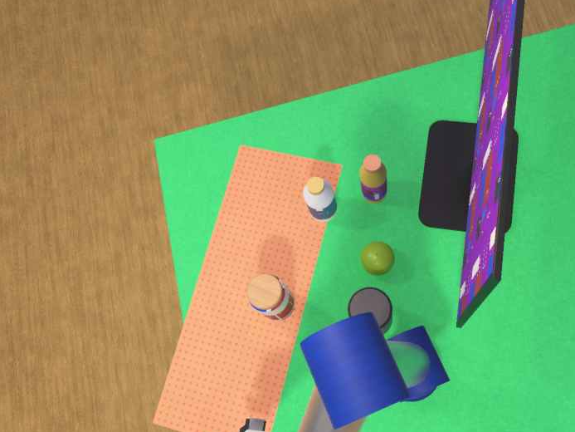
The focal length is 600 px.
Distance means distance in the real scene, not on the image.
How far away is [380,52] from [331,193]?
1.317 m

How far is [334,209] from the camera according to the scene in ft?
3.745

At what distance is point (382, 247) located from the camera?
3.534 ft

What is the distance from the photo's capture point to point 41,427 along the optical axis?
2026 millimetres

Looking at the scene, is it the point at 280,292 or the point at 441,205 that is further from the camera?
the point at 441,205

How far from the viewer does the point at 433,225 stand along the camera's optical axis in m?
1.120

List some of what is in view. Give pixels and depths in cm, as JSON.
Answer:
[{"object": "bottle", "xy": [320, 199], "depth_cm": 107.0}, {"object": "monitor", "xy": [489, 156], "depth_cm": 77.7}, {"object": "jar", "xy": [270, 297], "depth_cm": 100.3}]

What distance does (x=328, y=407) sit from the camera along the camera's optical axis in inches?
22.27

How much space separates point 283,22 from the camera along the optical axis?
2350 millimetres

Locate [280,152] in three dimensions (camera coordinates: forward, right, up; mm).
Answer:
(1228, -13, 129)

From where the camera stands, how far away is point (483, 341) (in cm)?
105.2

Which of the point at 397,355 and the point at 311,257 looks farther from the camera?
the point at 311,257

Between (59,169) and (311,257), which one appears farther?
(59,169)

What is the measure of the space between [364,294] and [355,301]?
2.0cm

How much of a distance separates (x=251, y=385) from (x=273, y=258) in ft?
0.784

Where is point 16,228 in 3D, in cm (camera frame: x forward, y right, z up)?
(227.1, -100.7, -4.5)

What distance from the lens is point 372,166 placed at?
40.47 inches

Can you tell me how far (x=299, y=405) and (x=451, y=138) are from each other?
57.9cm
